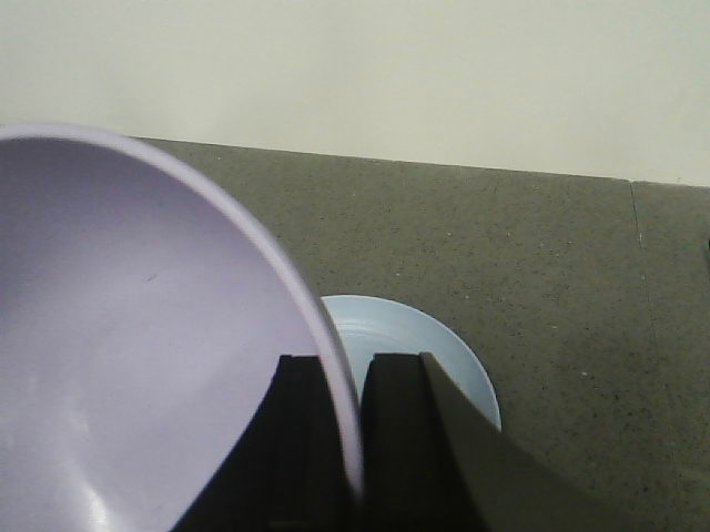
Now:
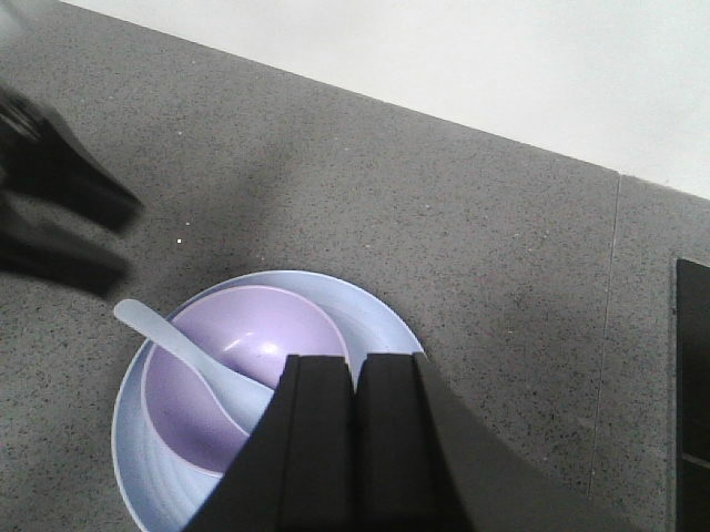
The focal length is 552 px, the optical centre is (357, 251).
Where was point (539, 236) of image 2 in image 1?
[564, 242]
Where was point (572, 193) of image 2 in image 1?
[588, 203]
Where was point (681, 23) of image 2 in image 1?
[645, 26]
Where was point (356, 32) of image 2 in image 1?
[357, 102]
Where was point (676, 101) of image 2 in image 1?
[662, 98]
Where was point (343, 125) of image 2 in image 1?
[358, 184]
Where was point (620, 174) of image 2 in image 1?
[631, 181]
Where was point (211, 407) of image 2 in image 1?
hidden
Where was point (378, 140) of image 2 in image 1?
[393, 190]
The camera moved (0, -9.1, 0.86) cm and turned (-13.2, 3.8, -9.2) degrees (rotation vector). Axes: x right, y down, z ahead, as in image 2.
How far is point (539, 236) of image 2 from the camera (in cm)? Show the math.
In image 1: (564, 242)
Lens distortion: small
Without the rotation = (564, 242) rotated by (13.2, -3.8, 9.2) degrees = (537, 145)
Shift in y = 145 - 236 = -91 px
Pixels from centre = 145 - 251 = -106 px
Depth = (focal length * move down - pixels from centre * move ahead) / shift = (552 * (-9.1) - (-106) * 0.86) / (-91) = (-5023.2 - (-91.16)) / (-91) = -4932.04 / (-91) = 54.2 cm
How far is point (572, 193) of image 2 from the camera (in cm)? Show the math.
In image 1: (588, 203)
Lens distortion: small
Without the rotation = (588, 203) rotated by (13.2, -3.8, 9.2) degrees = (569, 110)
Shift in y = 110 - 193 = -83 px
Pixels from centre = 110 - 251 = -141 px
Depth = (focal length * move down - pixels from centre * move ahead) / shift = (552 * (-9.1) - (-141) * 0.86) / (-83) = (-5023.2 - (-121.26)) / (-83) = -4901.94 / (-83) = 59.1 cm
